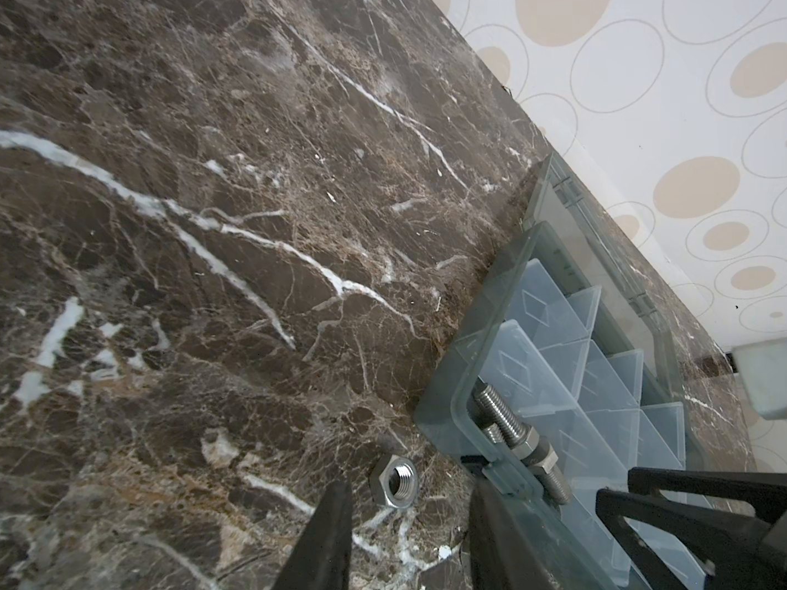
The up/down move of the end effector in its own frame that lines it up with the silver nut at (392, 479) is 3.8 inches down.
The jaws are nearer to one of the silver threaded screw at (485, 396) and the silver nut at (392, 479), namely the silver nut.
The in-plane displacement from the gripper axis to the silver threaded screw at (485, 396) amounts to 2.2 inches to the right and 3.5 inches down.
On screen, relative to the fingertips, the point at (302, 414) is higher.
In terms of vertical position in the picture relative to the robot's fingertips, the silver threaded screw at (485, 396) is further up.
